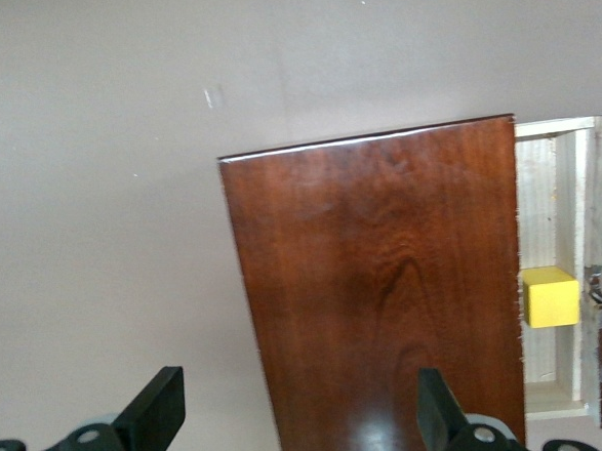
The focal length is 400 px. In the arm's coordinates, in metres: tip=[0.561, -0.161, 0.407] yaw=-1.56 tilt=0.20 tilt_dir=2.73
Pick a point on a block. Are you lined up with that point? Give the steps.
Block: at (549, 296)
Going straight down, the gripper lands at: (333, 234)
Error right in the image ≈ 0.217 m
Error up in the image ≈ -0.079 m
Image right, in the arm's axes = (cos(yaw), sin(yaw)) = (cos(-1.56), sin(-1.56)) = (0.011, -1.000)
Image up, in the arm's axes = (-sin(yaw), cos(yaw)) = (1.000, 0.011)
Move = error right × image right + error up × image up = 0.217 × (0.011, -1.000) + (-0.079) × (1.000, 0.011) = (-0.077, -0.218) m
Goal = tip + move = (0.561, -0.161) + (-0.077, -0.218) = (0.484, -0.379) m
Length of the move = √((-0.077)² + (-0.218)²) = 0.231 m
Lined up (within 0.02 m)? 0.231 ≥ 0.02, so no
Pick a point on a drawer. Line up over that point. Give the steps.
Drawer: at (558, 180)
Going straight down, the gripper lands at: (333, 234)
Error right in the image ≈ 0.232 m
Error up in the image ≈ 0.033 m
Image right, in the arm's axes = (cos(yaw), sin(yaw)) = (cos(-1.56), sin(-1.56)) = (0.011, -1.000)
Image up, in the arm's axes = (-sin(yaw), cos(yaw)) = (1.000, 0.011)
Move = error right × image right + error up × image up = 0.232 × (0.011, -1.000) + 0.033 × (1.000, 0.011) = (0.036, -0.232) m
Goal = tip + move = (0.561, -0.161) + (0.036, -0.232) = (0.597, -0.393) m
Length of the move = √(0.036² + (-0.232)²) = 0.235 m
Lined up before the move (within 0.02 m)? 0.235 ≥ 0.02, so no
